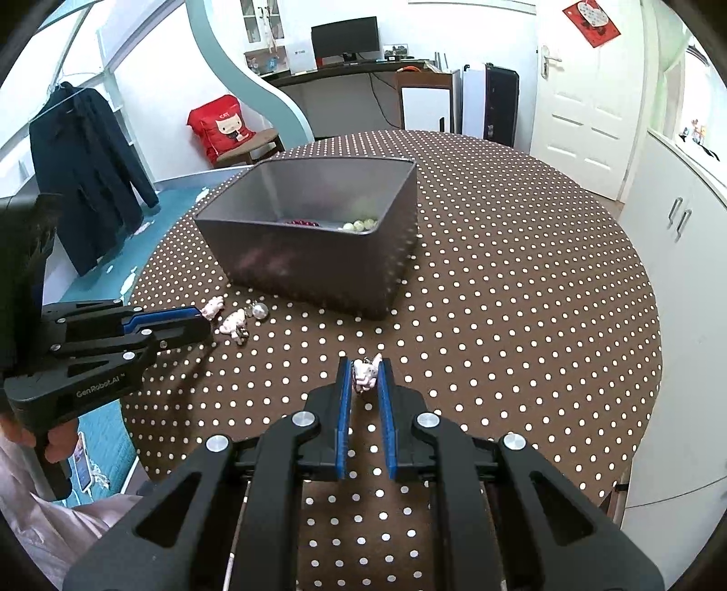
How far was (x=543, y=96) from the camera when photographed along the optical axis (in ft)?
3.996

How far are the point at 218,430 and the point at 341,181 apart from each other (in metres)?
0.202

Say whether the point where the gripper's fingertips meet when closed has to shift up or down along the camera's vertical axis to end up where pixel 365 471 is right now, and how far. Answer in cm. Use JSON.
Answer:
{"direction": "down", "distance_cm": 5.0}

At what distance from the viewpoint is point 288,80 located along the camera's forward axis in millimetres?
1462

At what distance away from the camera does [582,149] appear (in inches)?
52.40

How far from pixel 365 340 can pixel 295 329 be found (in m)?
0.048

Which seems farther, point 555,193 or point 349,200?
point 555,193

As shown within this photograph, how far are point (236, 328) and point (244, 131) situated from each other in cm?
190.5

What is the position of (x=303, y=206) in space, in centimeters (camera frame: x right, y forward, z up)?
(-5.7, 24.9, 8.4)

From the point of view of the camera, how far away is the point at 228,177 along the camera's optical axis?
0.973 meters

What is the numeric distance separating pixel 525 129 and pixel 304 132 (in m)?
1.731

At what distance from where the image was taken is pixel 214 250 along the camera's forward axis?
191 millimetres

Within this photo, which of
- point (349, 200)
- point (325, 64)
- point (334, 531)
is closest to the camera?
point (334, 531)

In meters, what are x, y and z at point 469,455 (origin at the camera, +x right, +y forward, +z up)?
(0.028, 0.063, -0.042)

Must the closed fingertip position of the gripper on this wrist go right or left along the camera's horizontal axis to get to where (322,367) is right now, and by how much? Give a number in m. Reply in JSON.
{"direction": "left", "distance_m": 0.025}

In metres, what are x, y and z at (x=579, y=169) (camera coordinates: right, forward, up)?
(1.598, 1.456, 0.941)

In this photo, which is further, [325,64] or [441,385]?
[325,64]

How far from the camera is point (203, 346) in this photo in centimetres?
18.1

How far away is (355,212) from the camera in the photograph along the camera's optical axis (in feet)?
0.769

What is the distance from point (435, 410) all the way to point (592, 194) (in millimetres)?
2380

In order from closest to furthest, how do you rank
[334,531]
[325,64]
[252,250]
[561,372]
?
[334,531], [561,372], [252,250], [325,64]

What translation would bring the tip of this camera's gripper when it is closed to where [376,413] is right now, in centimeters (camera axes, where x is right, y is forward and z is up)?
(0.6, 1.0, -2.5)

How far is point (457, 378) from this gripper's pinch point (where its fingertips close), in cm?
5.4

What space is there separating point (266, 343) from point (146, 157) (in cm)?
171.8

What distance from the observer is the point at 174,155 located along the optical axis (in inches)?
50.51

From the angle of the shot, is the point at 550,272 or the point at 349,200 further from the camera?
the point at 349,200

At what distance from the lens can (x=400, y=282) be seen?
198 millimetres
